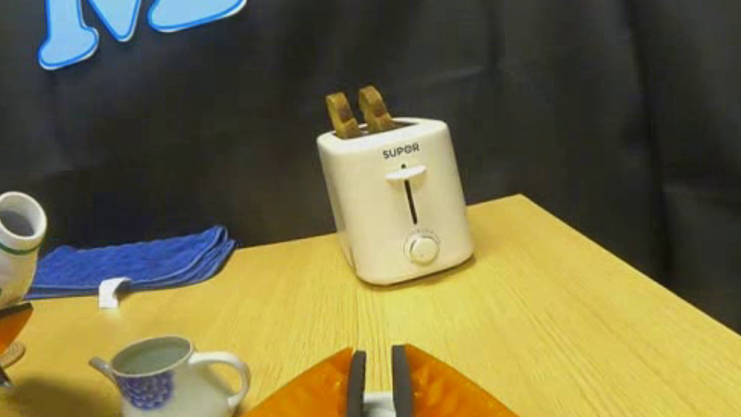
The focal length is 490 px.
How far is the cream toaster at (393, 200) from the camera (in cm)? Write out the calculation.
Actual size ≈ 12.3 cm
Opposite edges: (333, 214), (460, 185)
Apparent size = √((460 - 333)² + (214 - 185)²) = 130 px
Depth = focal length × actual size / apparent size = 490 × 12.3 / 130 = 46.4 cm
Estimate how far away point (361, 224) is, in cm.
44.1
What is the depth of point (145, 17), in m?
0.636
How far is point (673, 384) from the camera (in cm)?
19.9
